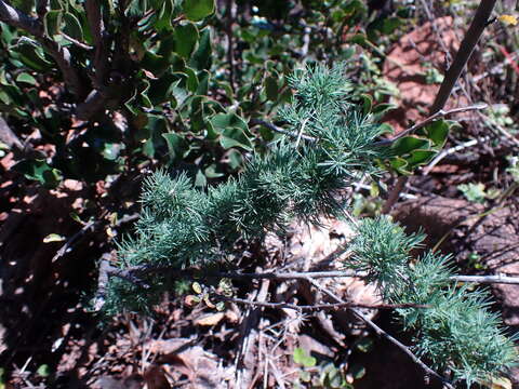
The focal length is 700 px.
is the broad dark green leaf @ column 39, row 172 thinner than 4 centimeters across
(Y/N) Y
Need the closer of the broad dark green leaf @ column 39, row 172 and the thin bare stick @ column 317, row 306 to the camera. The thin bare stick sits closer.
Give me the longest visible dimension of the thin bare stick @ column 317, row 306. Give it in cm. It's 15.0 centimeters long.
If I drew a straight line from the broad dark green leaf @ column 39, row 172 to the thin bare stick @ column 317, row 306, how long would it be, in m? Somewhere around 0.254 meters.
